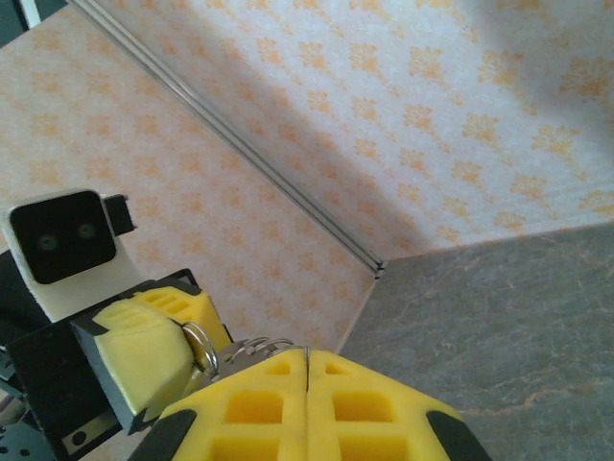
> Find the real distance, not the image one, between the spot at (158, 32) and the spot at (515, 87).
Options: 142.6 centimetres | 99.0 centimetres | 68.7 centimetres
68.7 centimetres
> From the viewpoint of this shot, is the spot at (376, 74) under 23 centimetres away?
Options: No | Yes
No
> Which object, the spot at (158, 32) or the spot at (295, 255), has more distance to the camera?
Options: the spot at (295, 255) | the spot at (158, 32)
the spot at (295, 255)
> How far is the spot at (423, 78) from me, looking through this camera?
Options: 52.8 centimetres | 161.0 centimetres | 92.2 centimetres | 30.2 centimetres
52.8 centimetres
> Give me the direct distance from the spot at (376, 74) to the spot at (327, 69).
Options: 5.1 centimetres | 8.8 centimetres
8.8 centimetres
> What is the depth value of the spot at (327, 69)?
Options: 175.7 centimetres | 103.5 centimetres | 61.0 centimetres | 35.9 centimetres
61.0 centimetres
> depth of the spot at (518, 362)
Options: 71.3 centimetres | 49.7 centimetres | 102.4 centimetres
49.7 centimetres
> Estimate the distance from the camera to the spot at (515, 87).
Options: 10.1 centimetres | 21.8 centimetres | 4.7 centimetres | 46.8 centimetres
46.8 centimetres
